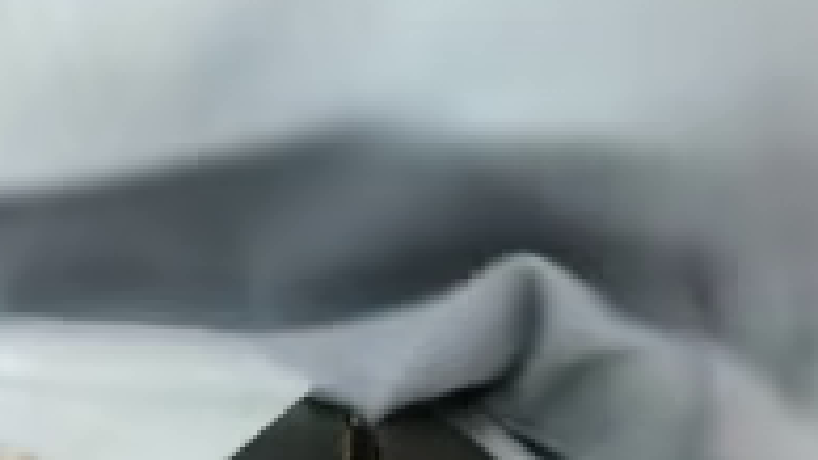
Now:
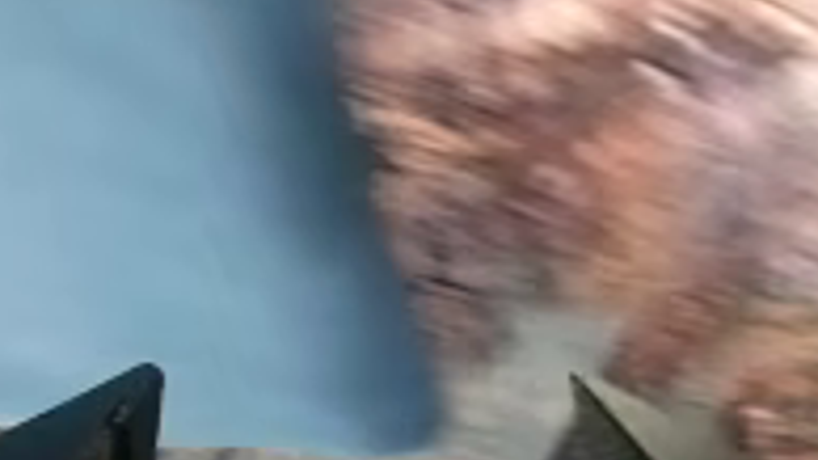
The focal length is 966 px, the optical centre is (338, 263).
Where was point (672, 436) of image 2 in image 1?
on the gripper
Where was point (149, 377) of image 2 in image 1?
on the gripper
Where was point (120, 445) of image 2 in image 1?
on the gripper
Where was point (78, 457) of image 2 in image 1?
on the gripper
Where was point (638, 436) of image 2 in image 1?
on the gripper
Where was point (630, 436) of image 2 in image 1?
on the gripper
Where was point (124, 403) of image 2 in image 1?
on the gripper
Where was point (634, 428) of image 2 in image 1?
on the gripper
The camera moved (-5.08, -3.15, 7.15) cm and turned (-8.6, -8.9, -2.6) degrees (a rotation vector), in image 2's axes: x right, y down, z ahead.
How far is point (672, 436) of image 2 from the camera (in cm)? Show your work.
Same point in image 1: it moves with the camera, so can't triangulate
Depth by eye ≈ 13.6 cm
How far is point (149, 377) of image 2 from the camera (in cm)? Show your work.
Same point in image 1: it moves with the camera, so can't triangulate
Depth by eye ≈ 15.9 cm
